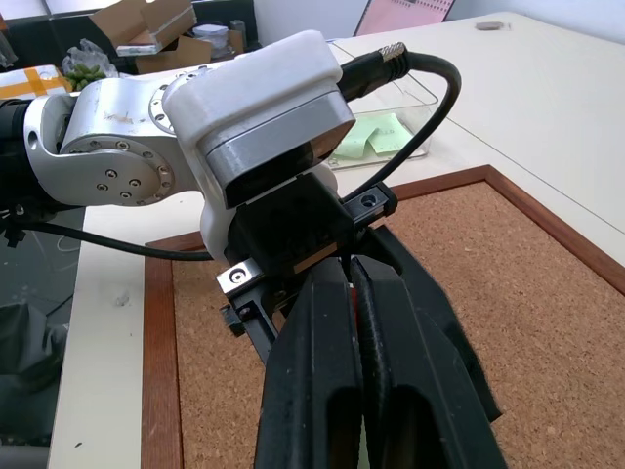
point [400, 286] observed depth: 3.1 inches
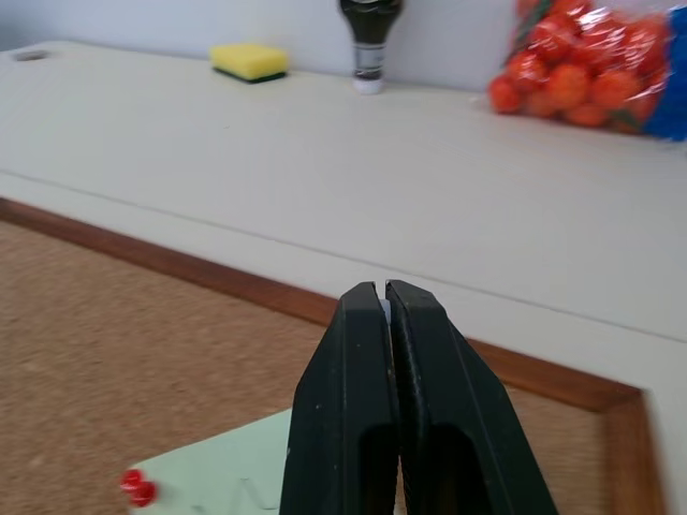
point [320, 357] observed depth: 2.9 inches
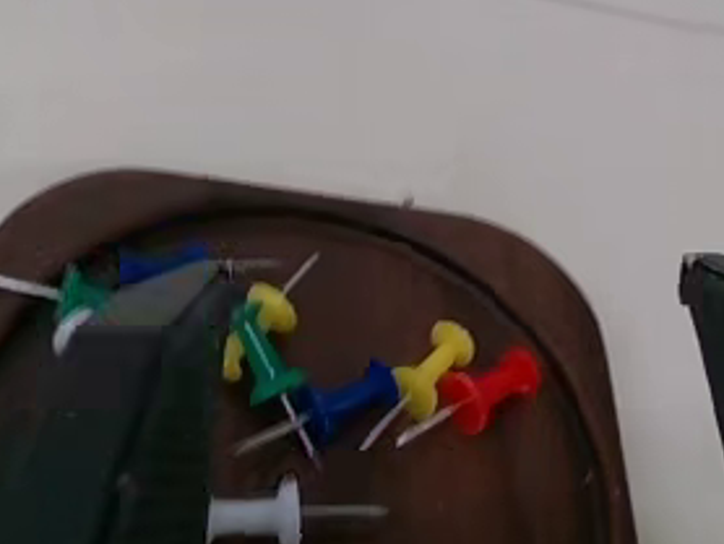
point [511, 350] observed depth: 6.4 inches
